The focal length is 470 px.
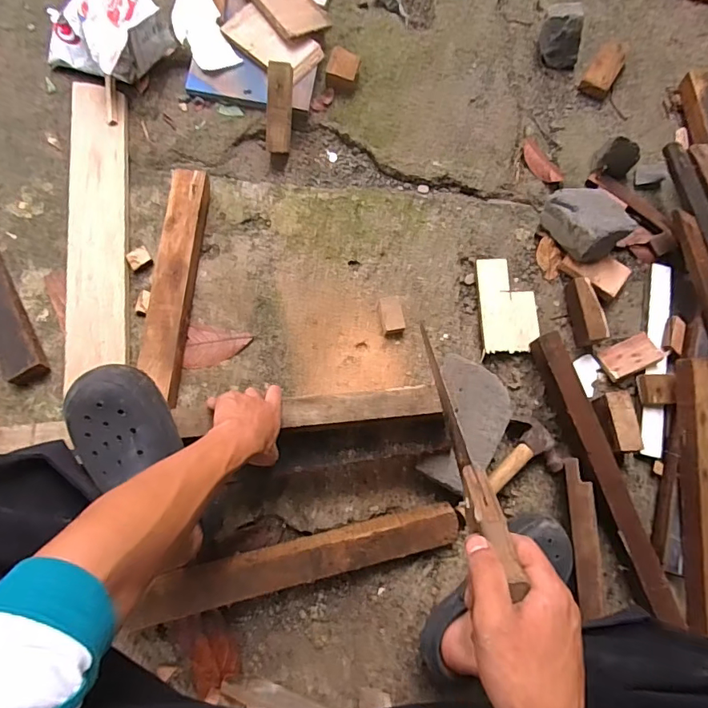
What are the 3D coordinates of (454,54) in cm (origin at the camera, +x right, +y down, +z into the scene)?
(21.6, -64.1, 101.9)

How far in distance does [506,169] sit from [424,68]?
11.35 inches

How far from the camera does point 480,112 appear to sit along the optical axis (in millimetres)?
988

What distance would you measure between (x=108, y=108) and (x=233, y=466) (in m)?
0.817

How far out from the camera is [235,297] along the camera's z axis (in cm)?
85.6

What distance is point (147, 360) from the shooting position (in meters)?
0.776

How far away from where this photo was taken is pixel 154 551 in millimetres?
342

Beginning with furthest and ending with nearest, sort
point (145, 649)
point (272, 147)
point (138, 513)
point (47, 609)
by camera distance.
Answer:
point (272, 147)
point (145, 649)
point (138, 513)
point (47, 609)

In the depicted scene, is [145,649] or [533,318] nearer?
[145,649]

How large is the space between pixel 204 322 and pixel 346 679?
620mm

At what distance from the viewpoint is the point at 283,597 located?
0.761 m

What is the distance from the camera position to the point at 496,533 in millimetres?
345

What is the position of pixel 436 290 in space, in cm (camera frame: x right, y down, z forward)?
(15.2, -11.8, 88.0)

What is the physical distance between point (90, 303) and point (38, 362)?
126mm

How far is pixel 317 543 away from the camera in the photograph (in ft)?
2.372

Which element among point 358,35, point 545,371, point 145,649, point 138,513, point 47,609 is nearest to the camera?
point 47,609

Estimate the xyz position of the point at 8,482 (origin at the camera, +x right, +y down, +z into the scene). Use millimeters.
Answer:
(-288, 107, 395)

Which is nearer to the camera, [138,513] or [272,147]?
[138,513]

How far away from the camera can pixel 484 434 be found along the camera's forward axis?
0.738m

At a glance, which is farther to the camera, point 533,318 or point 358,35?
point 358,35

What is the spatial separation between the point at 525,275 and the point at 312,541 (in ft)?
1.975

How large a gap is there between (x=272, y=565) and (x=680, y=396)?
695 mm

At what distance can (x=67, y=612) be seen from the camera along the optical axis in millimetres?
278
